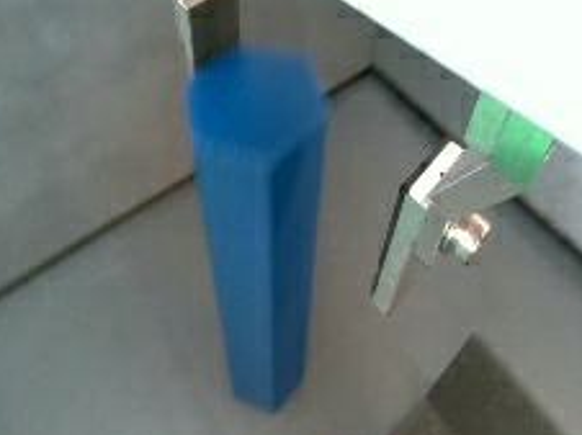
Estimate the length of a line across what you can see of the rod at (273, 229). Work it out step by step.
Actual size ≈ 4.2 cm
Edge pixels: (207, 229), (315, 229)
Size in pixels = 315 - 207 = 108 px
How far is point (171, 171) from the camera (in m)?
0.319
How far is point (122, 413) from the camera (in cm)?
24.2
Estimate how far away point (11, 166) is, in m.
0.274
